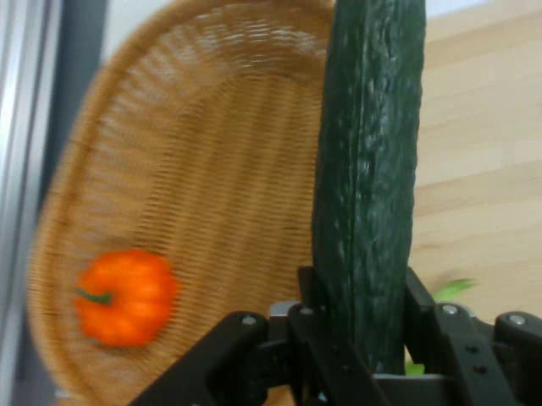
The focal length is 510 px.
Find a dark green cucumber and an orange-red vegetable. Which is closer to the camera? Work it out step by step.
Dark green cucumber: at (366, 162), depth ≈ 14.8 cm
Orange-red vegetable: at (127, 288), depth ≈ 39.4 cm
Depths: 14.8 < 39.4
Answer: dark green cucumber
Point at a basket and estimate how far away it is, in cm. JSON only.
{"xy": [187, 167], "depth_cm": 46.1}
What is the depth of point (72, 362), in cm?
39.1
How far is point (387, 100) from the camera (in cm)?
14.9
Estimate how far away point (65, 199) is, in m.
0.420
